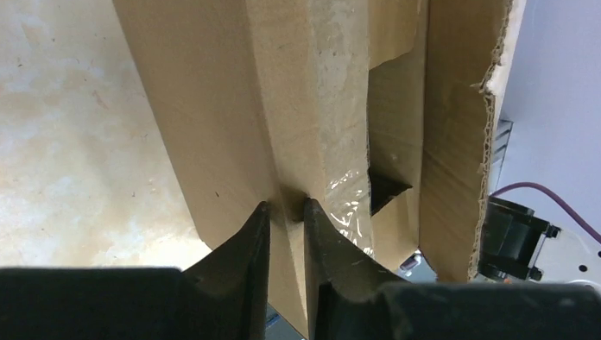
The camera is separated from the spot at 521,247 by 15.8 in.
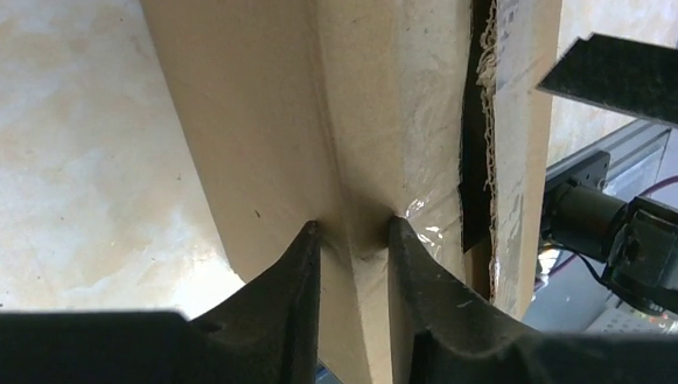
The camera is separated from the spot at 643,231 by 16.1 in.
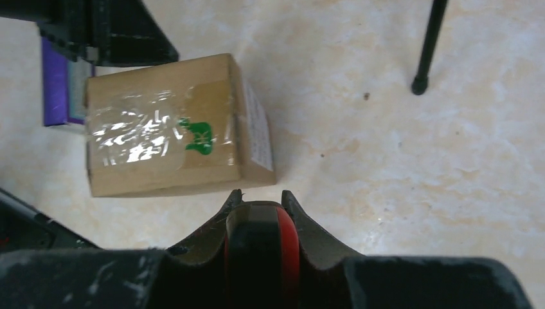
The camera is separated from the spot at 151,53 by 9.7 in.
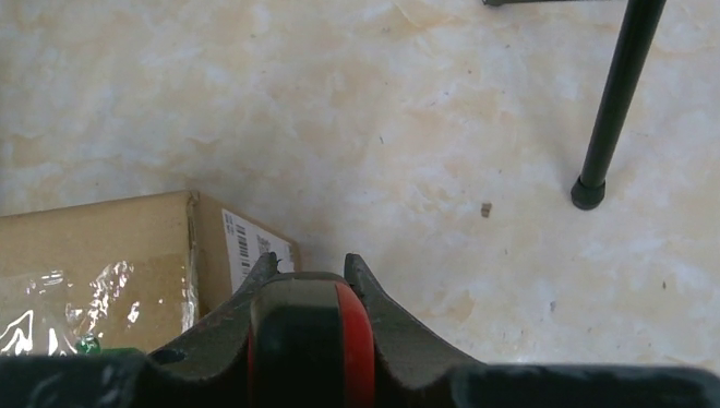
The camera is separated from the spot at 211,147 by 13.6 in.
